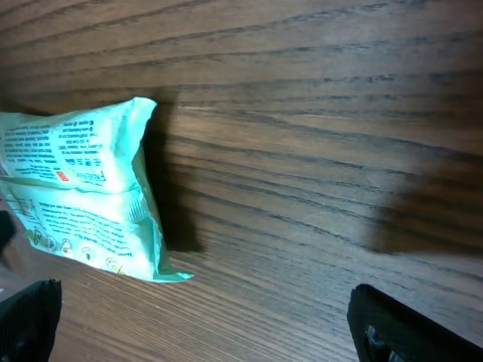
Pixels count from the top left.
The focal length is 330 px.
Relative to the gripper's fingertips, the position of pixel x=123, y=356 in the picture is lower.
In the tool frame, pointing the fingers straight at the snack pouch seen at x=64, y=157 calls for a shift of 5.6 cm left and 2.6 cm up.
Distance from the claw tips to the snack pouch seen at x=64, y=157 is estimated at 7.8 cm.
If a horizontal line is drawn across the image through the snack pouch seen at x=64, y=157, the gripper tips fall below it.
